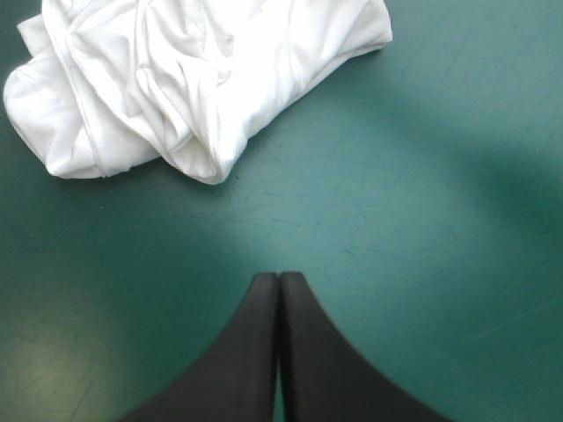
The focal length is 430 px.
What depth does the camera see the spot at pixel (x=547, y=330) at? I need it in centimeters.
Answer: 33.4 cm.
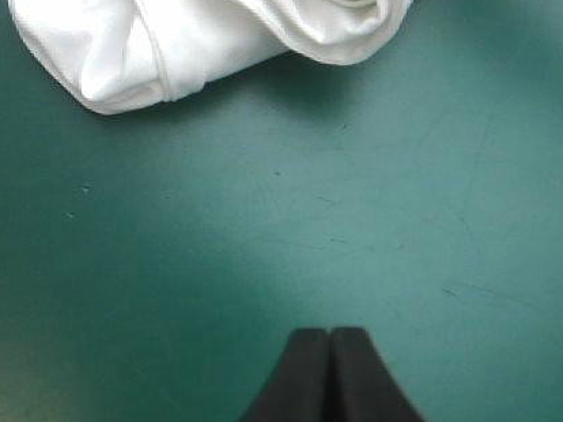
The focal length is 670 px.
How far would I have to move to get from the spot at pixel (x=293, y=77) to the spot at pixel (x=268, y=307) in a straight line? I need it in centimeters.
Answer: 11.0 cm.
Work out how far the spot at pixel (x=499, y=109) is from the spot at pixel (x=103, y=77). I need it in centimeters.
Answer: 18.8 cm.
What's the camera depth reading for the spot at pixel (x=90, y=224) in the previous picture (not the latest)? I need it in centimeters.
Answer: 30.1 cm.
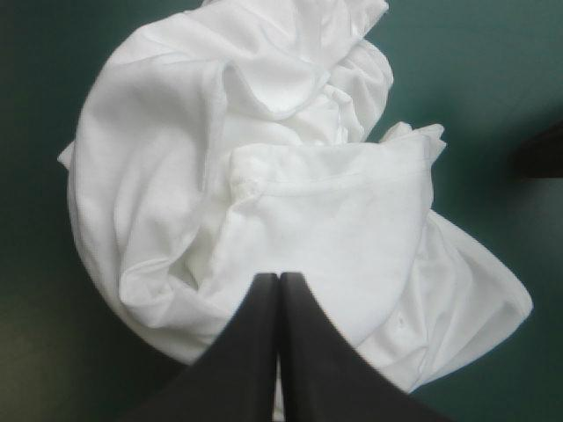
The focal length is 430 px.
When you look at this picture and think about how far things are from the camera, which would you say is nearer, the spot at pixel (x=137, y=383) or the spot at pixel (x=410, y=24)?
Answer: The spot at pixel (x=137, y=383).
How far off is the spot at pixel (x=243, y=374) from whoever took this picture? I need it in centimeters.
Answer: 7.1 cm.
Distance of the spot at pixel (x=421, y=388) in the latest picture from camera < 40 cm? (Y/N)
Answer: Y.
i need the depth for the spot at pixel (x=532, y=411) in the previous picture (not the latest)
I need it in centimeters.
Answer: 31.6 cm.
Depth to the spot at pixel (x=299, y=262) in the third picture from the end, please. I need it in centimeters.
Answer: 31.5 cm.
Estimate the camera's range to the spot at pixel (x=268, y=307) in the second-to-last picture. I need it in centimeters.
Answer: 31.3 cm.
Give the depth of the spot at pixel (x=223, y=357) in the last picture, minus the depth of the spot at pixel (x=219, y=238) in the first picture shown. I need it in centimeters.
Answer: -23.4 cm.
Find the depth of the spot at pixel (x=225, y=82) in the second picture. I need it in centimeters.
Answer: 32.2 cm.
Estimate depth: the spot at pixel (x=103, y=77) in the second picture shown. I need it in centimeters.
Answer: 30.7 cm.
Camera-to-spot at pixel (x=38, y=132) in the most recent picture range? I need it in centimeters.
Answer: 24.6 cm.
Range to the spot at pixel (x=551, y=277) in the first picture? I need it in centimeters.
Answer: 33.9 cm.
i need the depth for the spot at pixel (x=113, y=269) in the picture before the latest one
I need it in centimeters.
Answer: 31.2 cm.
